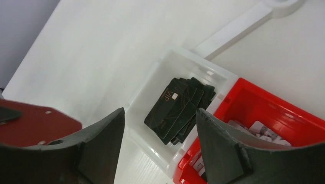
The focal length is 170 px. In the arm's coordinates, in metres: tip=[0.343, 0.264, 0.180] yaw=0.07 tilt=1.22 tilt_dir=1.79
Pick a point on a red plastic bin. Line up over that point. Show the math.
Red plastic bin: at (276, 109)
Spot straight below the gripper: (195, 128)
Offset right in the image ≈ 0.114 m
Offset up in the image ≈ 0.013 m
Image right, in the arm's axes = (cos(yaw), sin(yaw)) = (cos(0.07), sin(0.07)) = (0.998, 0.070)
Image up, in the arm's axes = (-sin(yaw), cos(yaw)) = (-0.070, 0.998)
Move = offset right × image right + offset up × image up = 0.114 × (0.998, 0.070) + 0.013 × (-0.070, 0.998) = (0.113, 0.021) m
New position = tip + move = (0.343, 0.264) + (0.113, 0.021) = (0.456, 0.285) m
Length of the move = √(0.113² + 0.021²) = 0.115 m
Already lined up (within 0.02 m)? 0.115 ≥ 0.02, so no
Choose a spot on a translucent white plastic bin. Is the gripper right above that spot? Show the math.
Translucent white plastic bin: at (151, 86)
Spot straight below the gripper: (195, 128)
Offset right in the image ≈ -0.058 m
Offset up in the image ≈ 0.065 m
Image right, in the arm's axes = (cos(yaw), sin(yaw)) = (cos(0.07), sin(0.07)) = (0.998, 0.070)
Image up, in the arm's axes = (-sin(yaw), cos(yaw)) = (-0.070, 0.998)
Move = offset right × image right + offset up × image up = -0.058 × (0.998, 0.070) + 0.065 × (-0.070, 0.998) = (-0.062, 0.061) m
New position = tip + move = (0.343, 0.264) + (-0.062, 0.061) = (0.281, 0.325) m
Length of the move = √((-0.062)² + 0.061²) = 0.087 m
Lined up (within 0.02 m)? 0.087 ≥ 0.02, so no
